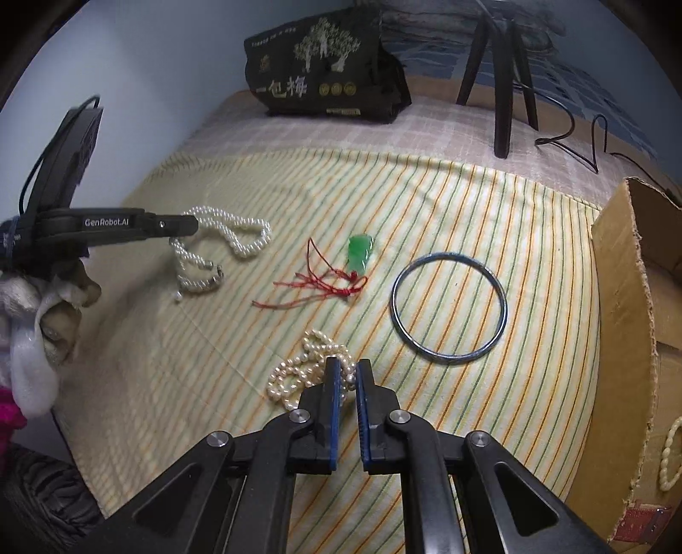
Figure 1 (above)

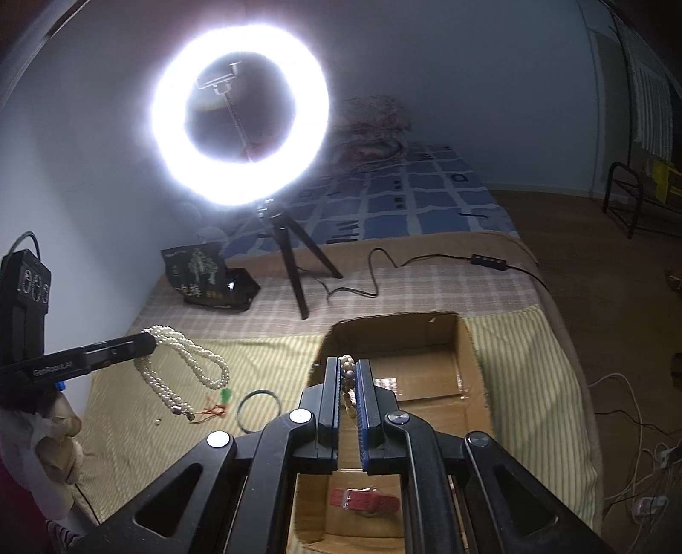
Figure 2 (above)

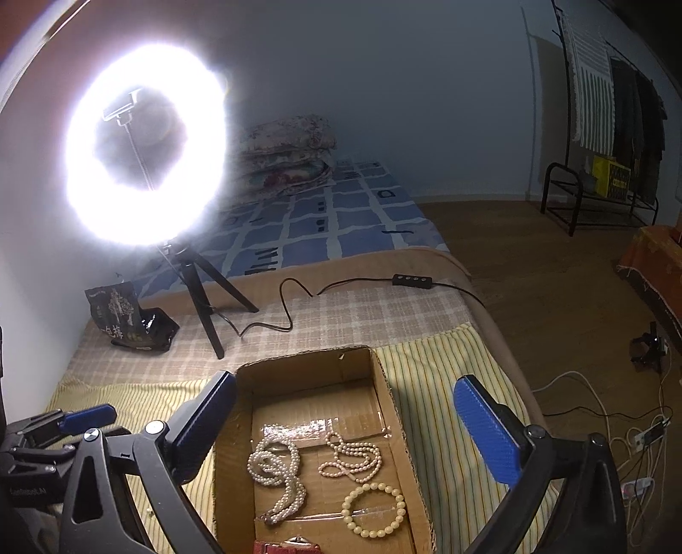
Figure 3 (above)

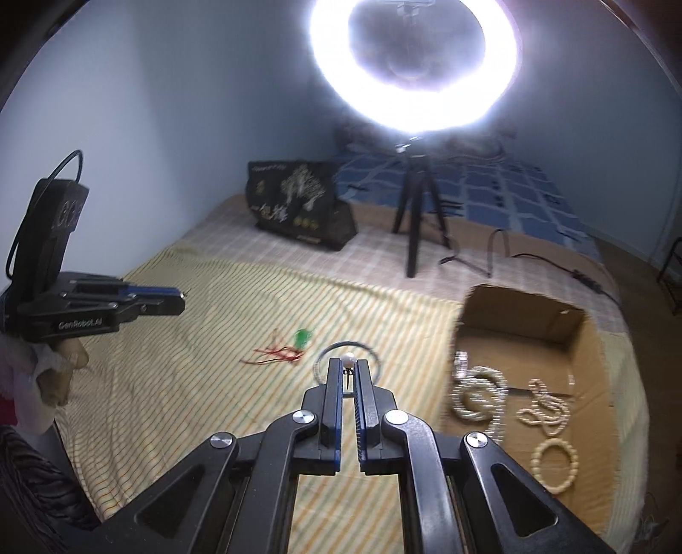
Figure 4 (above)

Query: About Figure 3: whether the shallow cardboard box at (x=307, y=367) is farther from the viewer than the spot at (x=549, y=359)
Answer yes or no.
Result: No
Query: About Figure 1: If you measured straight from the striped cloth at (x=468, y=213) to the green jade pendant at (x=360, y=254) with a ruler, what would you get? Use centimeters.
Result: 8.5 centimetres
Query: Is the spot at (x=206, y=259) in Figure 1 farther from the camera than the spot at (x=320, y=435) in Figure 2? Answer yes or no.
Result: Yes
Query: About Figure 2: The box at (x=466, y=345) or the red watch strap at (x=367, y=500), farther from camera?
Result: The box
